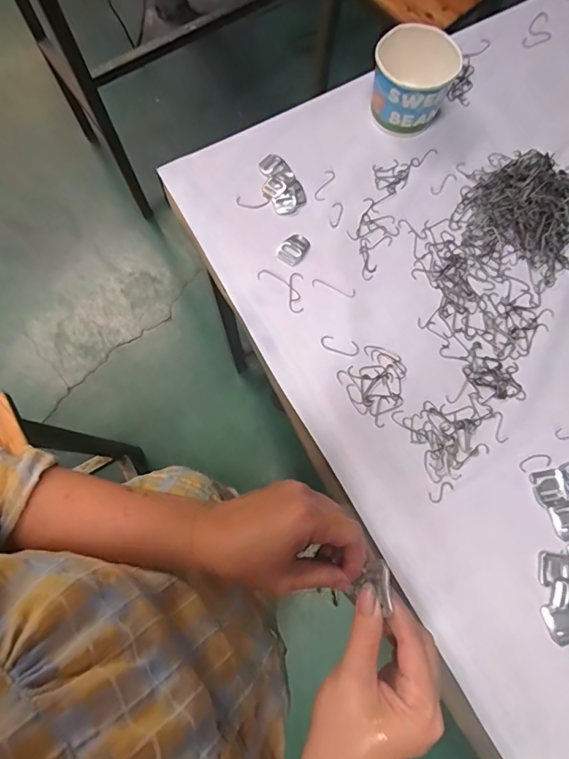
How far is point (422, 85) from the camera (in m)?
0.491
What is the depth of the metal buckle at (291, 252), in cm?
51.3
